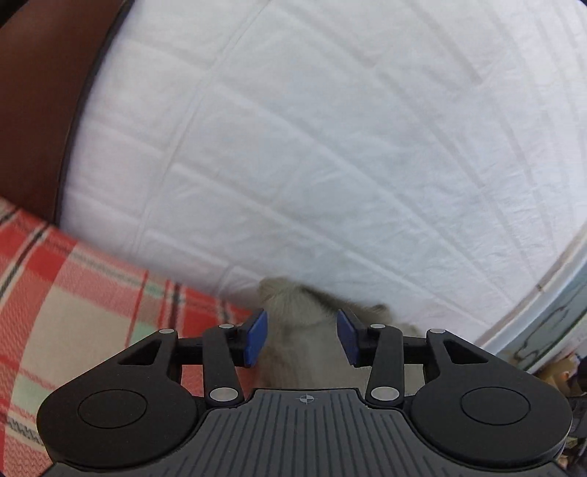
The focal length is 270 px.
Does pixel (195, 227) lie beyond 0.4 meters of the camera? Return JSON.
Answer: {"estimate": false}
